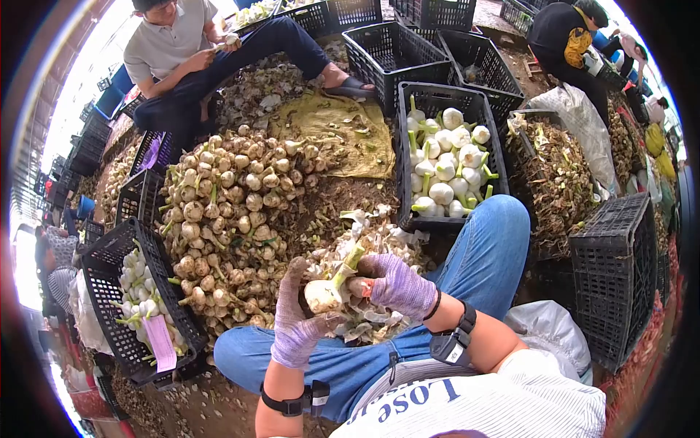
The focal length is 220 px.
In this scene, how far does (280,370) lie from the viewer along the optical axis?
9.72 inches

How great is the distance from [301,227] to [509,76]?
1.109 metres

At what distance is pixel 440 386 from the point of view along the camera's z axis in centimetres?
20.0

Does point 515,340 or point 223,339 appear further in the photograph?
point 223,339

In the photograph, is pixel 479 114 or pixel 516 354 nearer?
pixel 516 354

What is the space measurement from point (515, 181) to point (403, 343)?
627 millimetres

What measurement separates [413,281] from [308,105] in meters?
0.955

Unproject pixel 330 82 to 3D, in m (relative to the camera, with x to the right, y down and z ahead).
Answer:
(-0.099, -0.646, 0.865)

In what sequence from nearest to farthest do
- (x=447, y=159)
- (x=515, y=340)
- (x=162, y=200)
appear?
1. (x=515, y=340)
2. (x=447, y=159)
3. (x=162, y=200)

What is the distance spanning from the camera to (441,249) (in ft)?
2.352

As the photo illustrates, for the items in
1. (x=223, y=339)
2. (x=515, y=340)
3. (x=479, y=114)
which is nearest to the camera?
(x=515, y=340)

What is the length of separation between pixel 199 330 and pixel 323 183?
2.307ft

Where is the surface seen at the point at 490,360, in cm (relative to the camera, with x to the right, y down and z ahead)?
(20.4, 19.9, 23.8)

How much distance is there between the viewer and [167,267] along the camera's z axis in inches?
22.66

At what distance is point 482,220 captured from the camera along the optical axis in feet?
1.251

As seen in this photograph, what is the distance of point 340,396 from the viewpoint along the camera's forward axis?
343mm

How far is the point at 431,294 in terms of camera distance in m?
0.258

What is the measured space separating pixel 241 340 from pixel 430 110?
881mm

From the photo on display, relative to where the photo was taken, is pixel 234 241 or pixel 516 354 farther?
pixel 234 241

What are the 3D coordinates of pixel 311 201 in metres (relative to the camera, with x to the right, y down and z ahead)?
(-0.148, -0.082, 0.792)

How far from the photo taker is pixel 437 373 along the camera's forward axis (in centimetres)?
29.6

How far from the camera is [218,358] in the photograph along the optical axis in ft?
1.167

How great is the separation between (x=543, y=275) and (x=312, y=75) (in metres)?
1.334
